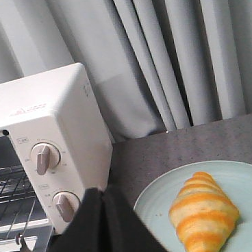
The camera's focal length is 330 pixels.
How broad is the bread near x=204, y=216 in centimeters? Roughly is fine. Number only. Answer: 8
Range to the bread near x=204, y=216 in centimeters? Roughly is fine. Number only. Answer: 39
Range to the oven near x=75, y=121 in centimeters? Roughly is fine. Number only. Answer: 44
